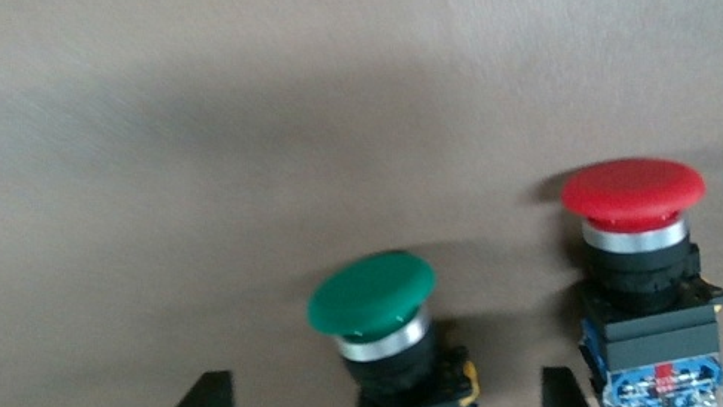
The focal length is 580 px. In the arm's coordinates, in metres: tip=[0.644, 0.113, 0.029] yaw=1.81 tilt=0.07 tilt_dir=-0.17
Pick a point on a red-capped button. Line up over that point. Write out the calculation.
Red-capped button: at (634, 193)
Spot straight below the gripper: (387, 382)
Gap right in the image ≈ 0.069 m
Gap up in the image ≈ 0.054 m
Image right, in the arm's axes = (cos(yaw), sin(yaw)) = (cos(1.81), sin(1.81)) = (-0.237, 0.972)
Image up, in the arm's axes = (-sin(yaw), cos(yaw)) = (-0.972, -0.237)
Move = gap right × image right + gap up × image up = 0.069 × (-0.237, 0.972) + 0.054 × (-0.972, -0.237) = (-0.069, 0.054) m
Goal = tip + move = (0.644, 0.113) + (-0.069, 0.054) = (0.575, 0.167) m
Distance to move = √((-0.069)² + 0.054²) = 0.088 m
Lined up already (within 0.02 m)? 0.088 ≥ 0.02, so no
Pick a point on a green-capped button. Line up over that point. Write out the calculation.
Green-capped button: at (371, 294)
Spot straight below the gripper: (387, 382)
Gap right in the image ≈ -0.004 m
Gap up in the image ≈ 0.025 m
Image right, in the arm's axes = (cos(yaw), sin(yaw)) = (cos(1.81), sin(1.81)) = (-0.237, 0.972)
Image up, in the arm's axes = (-sin(yaw), cos(yaw)) = (-0.972, -0.237)
Move = gap right × image right + gap up × image up = -0.004 × (-0.237, 0.972) + 0.025 × (-0.972, -0.237) = (-0.023, -0.010) m
Goal = tip + move = (0.644, 0.113) + (-0.023, -0.010) = (0.621, 0.103) m
Distance to move = √((-0.023)² + (-0.010)²) = 0.025 m
Lined up already (within 0.02 m)? 0.025 ≥ 0.02, so no
